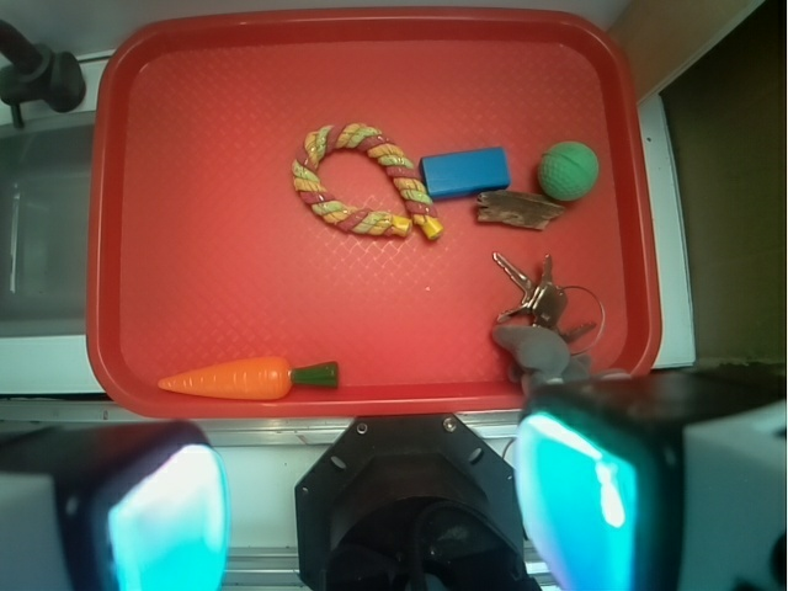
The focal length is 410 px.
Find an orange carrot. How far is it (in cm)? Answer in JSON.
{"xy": [248, 378], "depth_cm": 26.5}
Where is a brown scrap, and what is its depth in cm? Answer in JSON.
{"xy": [517, 209], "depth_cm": 28.9}
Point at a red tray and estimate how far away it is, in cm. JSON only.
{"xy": [211, 272], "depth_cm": 28.8}
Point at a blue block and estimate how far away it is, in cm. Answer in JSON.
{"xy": [464, 170], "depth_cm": 28.5}
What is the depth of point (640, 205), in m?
0.29
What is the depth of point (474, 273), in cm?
29.2
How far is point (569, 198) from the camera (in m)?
0.28
